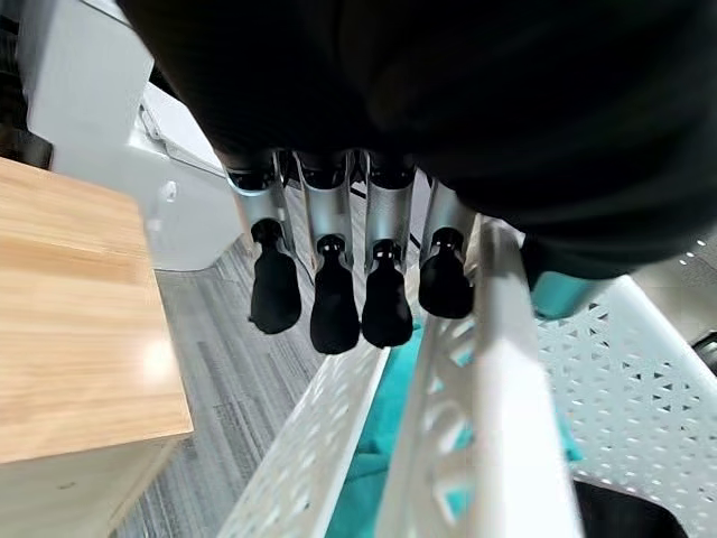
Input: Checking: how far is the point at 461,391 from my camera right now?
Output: Approximately 84 mm
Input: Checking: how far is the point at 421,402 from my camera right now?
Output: Approximately 91 mm
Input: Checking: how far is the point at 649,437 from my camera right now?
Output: Approximately 214 mm
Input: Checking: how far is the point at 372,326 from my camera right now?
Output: Approximately 106 mm
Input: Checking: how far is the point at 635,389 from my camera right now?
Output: Approximately 206 mm
